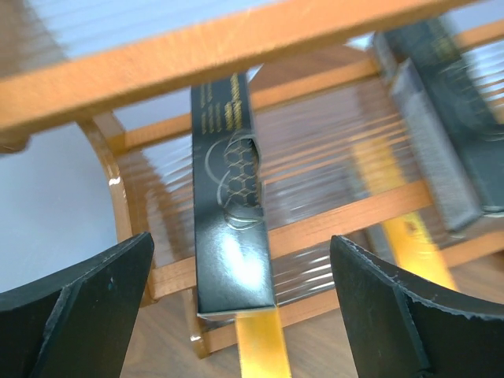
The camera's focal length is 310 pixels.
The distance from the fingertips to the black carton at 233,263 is 16 millimeters.
